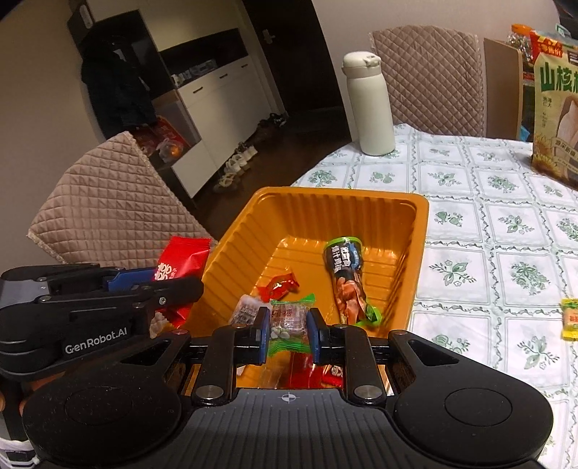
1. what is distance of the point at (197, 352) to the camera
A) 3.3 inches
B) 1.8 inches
A) 3.3 inches
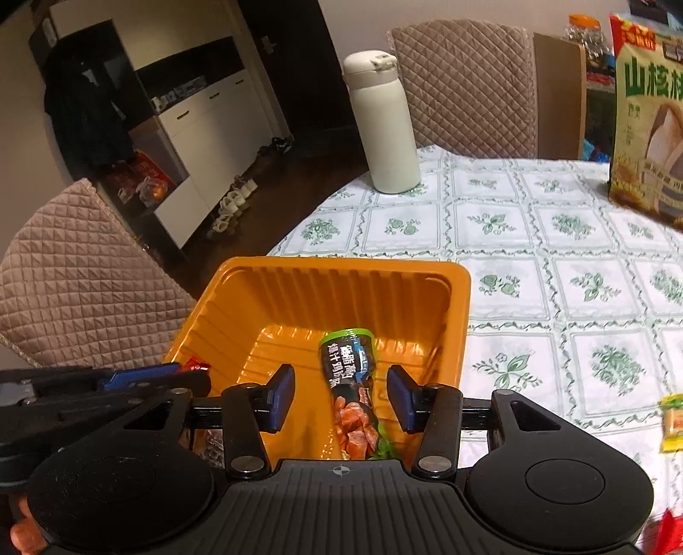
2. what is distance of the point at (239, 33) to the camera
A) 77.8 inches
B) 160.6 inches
A) 77.8 inches
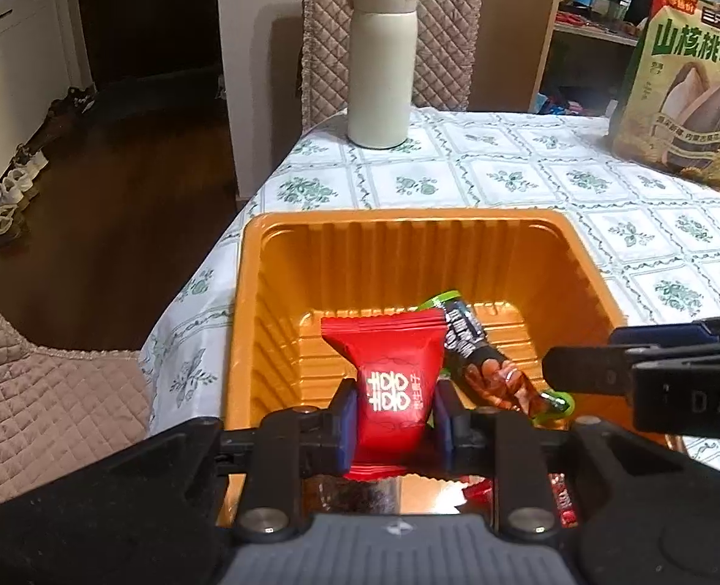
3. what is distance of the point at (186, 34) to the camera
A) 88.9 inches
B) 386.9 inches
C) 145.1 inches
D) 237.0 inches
A) 88.9 inches
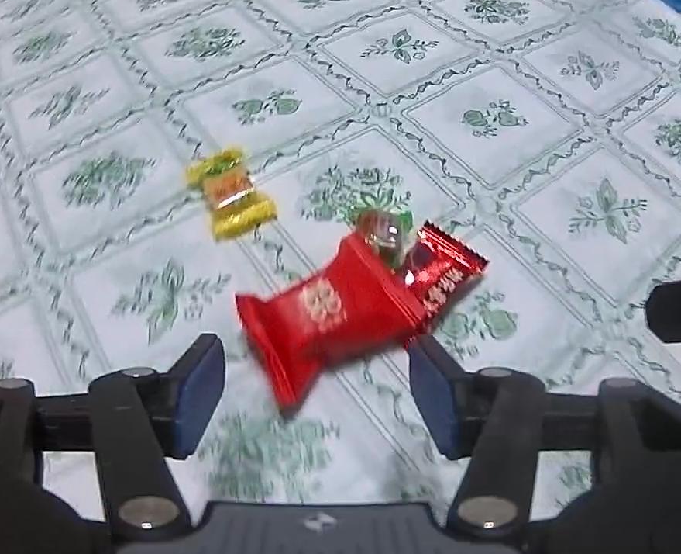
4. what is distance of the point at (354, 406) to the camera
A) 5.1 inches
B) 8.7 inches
B) 8.7 inches
